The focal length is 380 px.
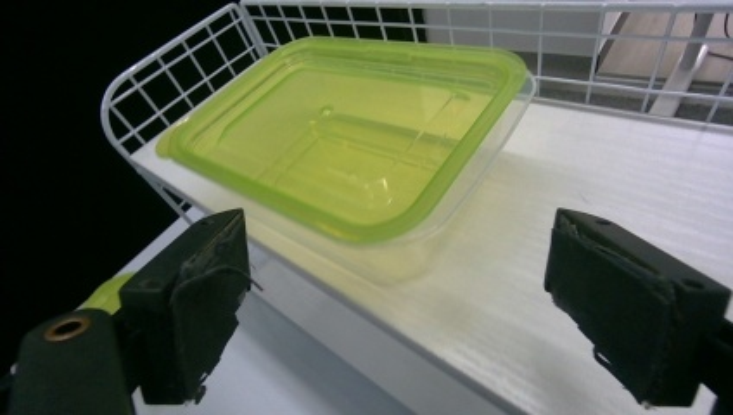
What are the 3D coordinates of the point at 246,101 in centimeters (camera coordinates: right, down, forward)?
(-6.6, -5.8, 20.7)

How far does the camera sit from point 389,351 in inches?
12.89

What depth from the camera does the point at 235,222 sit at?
90 mm

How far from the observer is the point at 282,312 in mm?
385

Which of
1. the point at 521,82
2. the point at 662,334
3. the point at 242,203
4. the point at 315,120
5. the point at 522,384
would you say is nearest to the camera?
the point at 662,334

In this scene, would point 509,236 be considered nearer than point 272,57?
Yes

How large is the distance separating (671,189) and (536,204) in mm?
51

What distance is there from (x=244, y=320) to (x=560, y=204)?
0.353 metres

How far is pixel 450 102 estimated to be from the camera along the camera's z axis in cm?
16.9

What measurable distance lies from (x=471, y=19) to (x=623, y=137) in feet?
5.482

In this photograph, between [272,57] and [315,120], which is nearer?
[315,120]

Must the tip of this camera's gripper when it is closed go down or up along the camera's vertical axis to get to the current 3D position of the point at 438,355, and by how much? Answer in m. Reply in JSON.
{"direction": "down", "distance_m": 0.046}

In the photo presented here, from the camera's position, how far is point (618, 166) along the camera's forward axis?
0.164 m

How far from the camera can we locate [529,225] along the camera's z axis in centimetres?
15.7

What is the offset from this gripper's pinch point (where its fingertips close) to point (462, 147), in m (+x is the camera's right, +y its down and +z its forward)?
(0.024, -0.026, 0.014)

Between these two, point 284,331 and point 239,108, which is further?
point 284,331

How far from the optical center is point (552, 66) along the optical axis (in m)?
1.568

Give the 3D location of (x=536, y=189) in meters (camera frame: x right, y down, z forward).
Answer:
(0.076, -0.008, 0.168)

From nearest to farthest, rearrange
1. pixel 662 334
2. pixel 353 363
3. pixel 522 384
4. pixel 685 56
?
1. pixel 662 334
2. pixel 522 384
3. pixel 353 363
4. pixel 685 56

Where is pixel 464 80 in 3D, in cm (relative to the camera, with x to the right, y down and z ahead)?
(4.4, -5.7, 16.8)

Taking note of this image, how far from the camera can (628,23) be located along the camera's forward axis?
157.7 centimetres

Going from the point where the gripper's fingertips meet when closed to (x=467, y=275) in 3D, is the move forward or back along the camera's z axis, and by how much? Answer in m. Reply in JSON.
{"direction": "forward", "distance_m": 0.037}

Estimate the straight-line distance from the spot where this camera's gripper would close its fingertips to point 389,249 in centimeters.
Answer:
5.6

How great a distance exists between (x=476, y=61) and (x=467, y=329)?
0.360ft

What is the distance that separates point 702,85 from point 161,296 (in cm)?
175.3

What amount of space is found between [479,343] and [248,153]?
5.21 inches

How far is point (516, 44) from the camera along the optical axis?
162.1cm
